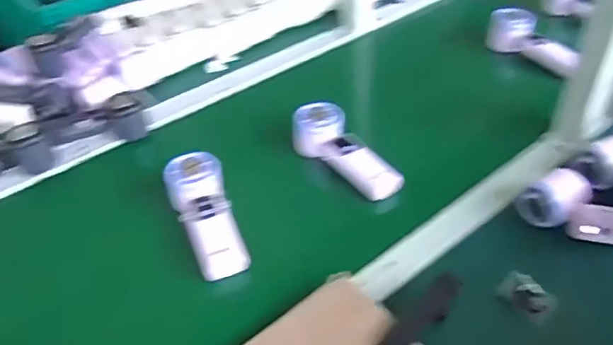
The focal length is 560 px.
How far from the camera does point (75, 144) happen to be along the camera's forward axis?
2.517ft

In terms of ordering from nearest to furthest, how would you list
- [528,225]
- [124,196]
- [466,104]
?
[528,225]
[124,196]
[466,104]

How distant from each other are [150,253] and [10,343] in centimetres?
21.9

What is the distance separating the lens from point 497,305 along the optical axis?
58.1cm

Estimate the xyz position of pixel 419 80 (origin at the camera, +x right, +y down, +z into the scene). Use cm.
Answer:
(22.8, -18.5, 112.2)

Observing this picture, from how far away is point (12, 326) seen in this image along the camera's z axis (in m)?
0.764

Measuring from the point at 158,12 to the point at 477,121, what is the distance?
2.068ft

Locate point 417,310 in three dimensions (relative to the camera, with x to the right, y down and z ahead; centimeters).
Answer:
(11.1, 13.8, 55.6)

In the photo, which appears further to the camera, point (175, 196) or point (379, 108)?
point (379, 108)

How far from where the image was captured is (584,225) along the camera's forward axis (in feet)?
2.032

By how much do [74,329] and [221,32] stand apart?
0.523 meters

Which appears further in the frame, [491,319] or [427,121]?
[427,121]

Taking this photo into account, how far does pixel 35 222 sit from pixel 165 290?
21.6 cm

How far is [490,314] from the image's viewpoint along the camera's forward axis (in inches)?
23.02

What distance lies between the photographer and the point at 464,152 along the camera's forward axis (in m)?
1.102

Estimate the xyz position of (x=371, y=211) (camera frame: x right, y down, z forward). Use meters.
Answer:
(0.083, 0.049, 0.706)

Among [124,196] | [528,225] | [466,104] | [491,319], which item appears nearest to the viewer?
[491,319]

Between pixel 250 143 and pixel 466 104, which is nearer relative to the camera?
pixel 250 143

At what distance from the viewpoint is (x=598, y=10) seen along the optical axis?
67.0 cm

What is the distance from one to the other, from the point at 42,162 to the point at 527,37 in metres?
0.764

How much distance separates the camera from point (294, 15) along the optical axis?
1009 mm

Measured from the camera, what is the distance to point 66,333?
0.807 metres

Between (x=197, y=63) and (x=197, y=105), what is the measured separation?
117 millimetres
